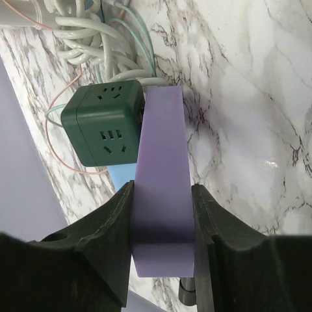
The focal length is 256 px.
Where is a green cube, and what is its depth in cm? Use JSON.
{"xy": [103, 130], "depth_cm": 19.5}
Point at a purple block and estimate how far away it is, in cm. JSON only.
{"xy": [162, 189], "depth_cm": 13.4}
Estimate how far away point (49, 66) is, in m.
0.42
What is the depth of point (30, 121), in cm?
57.8
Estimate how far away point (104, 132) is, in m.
0.20
